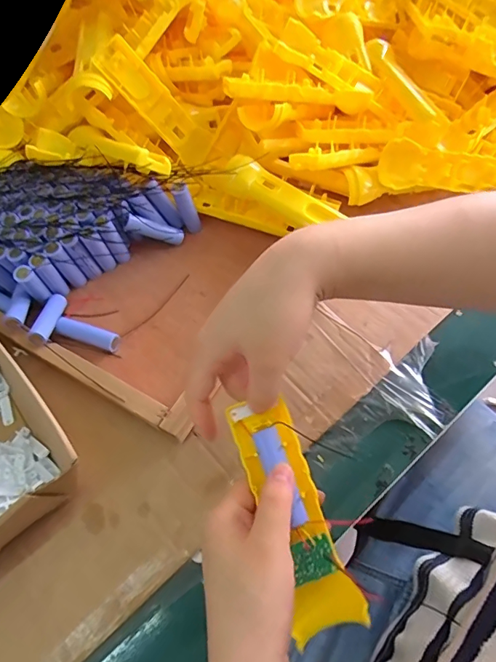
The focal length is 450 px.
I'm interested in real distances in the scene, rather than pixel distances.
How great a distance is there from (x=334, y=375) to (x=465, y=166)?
29.1cm

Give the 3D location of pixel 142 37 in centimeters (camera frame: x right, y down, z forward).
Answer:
(-11.7, -32.5, 50.2)

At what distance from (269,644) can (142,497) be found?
173mm

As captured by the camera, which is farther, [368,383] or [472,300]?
[368,383]

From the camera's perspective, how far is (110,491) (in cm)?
38.9

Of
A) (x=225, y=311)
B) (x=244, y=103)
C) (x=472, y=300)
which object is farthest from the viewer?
(x=244, y=103)

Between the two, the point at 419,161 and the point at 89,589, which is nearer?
the point at 89,589

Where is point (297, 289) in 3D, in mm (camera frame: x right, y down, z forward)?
(31, -26, 286)

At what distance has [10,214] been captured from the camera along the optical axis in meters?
0.468

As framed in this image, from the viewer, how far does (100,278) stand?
0.501 metres

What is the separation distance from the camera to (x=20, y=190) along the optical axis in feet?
1.586

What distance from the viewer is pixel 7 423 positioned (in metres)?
0.423

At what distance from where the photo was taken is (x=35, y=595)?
0.361 metres

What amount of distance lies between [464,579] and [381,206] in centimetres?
39.0

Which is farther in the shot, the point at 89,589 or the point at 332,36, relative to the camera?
the point at 332,36

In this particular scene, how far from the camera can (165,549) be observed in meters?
0.368

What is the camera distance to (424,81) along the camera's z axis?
56.8cm

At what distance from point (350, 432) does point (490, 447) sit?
21.7cm

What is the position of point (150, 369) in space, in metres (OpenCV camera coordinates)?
(-0.094, 0.037, 0.434)

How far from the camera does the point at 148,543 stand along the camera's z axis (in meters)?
0.371

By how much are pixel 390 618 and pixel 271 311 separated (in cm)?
30.9

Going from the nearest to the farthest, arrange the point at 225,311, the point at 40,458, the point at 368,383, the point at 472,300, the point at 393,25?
1. the point at 225,311
2. the point at 472,300
3. the point at 40,458
4. the point at 368,383
5. the point at 393,25

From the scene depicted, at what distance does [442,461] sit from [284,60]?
0.484 metres
